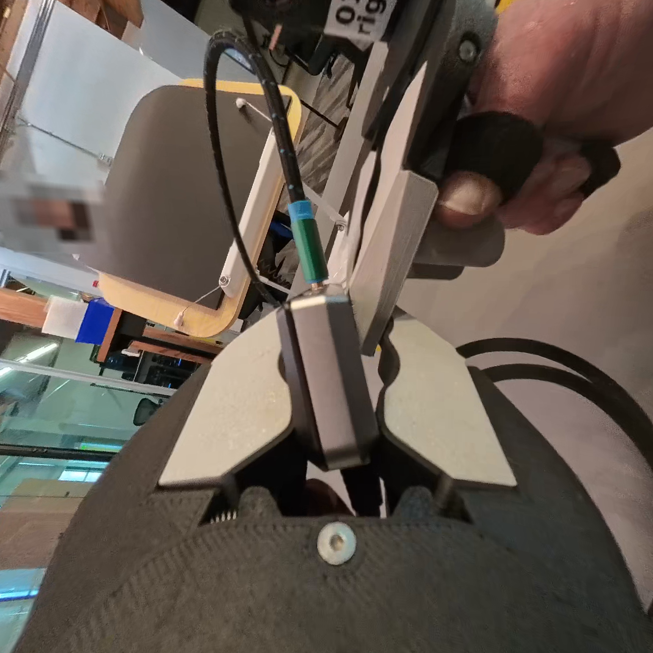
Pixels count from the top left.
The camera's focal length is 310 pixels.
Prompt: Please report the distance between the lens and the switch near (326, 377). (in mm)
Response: Roughly 69mm.

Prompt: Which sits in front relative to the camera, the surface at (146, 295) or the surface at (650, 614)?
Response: Closer: the surface at (650, 614)

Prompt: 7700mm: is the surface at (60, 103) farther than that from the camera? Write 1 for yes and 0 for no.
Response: 0

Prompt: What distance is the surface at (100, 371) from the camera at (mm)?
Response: That's 4973mm.

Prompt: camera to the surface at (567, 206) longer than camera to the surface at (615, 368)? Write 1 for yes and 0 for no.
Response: 0

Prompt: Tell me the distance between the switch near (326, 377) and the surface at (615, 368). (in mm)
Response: Somewhere around 191mm.

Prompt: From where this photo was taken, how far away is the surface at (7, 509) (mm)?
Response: Roughly 2690mm.

